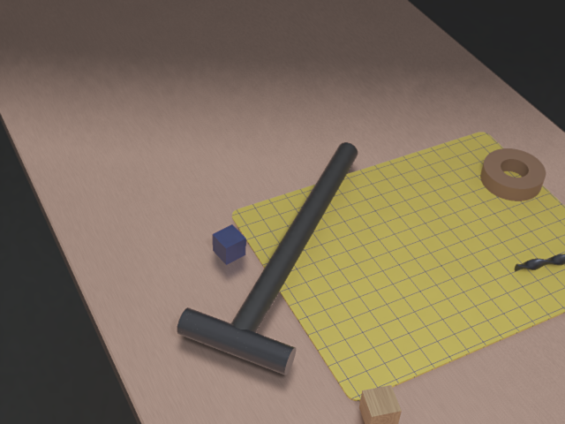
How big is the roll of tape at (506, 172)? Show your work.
Physical size ≈ 6.8 cm
Endpoints: (483, 165), (542, 184)
Size in pixels = √((542 − 483)² + (184 − 165)²) = 62 px
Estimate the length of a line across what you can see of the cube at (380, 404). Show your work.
Physical size ≈ 3.5 cm
Endpoints: (359, 404), (398, 404)
Size in pixels = 398 − 359 = 39 px
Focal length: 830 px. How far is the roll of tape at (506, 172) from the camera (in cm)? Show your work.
Depth = focal length × physical size ÷ size in pixels = 830 × 6.8 ÷ 62 = 91.0 cm
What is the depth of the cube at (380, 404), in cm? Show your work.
Depth = focal length × physical size ÷ size in pixels = 830 × 3.5 ÷ 39 = 74.5 cm
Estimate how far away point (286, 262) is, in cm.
82.7
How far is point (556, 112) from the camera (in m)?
2.297
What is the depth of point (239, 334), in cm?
75.7
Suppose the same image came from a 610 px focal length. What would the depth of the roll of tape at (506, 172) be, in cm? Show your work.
Depth = focal length × physical size ÷ size in pixels = 610 × 6.8 ÷ 62 = 66.9 cm
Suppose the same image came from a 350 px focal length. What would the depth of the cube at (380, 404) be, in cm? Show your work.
Depth = focal length × physical size ÷ size in pixels = 350 × 3.5 ÷ 39 = 31.4 cm
